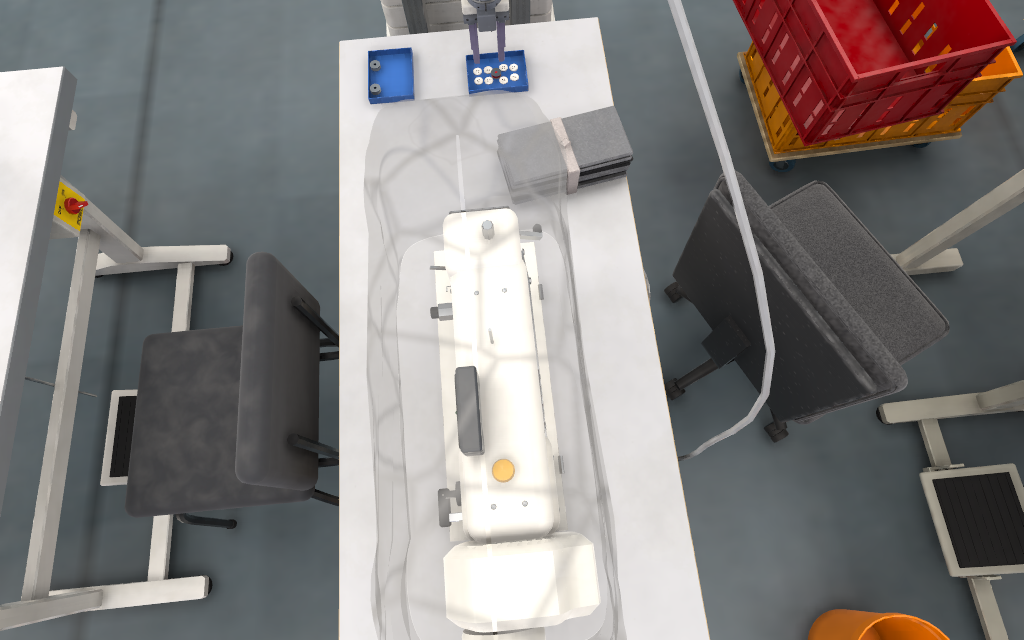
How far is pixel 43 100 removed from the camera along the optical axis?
46.54 inches

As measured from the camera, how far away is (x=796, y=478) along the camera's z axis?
1.663m

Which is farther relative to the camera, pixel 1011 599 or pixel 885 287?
pixel 1011 599

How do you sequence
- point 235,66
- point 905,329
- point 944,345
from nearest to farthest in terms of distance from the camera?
point 905,329, point 944,345, point 235,66

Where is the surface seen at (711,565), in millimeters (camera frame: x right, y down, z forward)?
(542, 666, 1596)

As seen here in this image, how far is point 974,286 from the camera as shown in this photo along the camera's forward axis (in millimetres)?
1833

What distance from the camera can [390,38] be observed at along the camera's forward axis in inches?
48.71

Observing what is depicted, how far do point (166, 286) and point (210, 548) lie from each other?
835 millimetres

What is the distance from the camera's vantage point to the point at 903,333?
1.318 meters

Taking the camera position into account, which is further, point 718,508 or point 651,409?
point 718,508

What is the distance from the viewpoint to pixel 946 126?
184.4 centimetres

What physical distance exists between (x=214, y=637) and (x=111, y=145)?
166.8 centimetres

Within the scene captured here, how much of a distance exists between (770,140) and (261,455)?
5.703 feet

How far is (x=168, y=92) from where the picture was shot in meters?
2.144

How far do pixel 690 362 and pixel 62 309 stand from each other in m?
1.987

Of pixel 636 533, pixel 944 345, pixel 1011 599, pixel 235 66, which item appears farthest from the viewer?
pixel 235 66

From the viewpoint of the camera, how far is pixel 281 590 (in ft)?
5.253

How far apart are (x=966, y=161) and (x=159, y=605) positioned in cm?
283.3

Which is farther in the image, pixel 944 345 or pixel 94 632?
pixel 944 345

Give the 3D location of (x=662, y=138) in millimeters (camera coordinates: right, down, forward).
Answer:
(520, -627, 2032)

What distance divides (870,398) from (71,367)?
5.923ft

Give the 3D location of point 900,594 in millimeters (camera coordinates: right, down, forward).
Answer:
(1033, 730, 1563)

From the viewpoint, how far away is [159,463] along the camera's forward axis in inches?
48.36
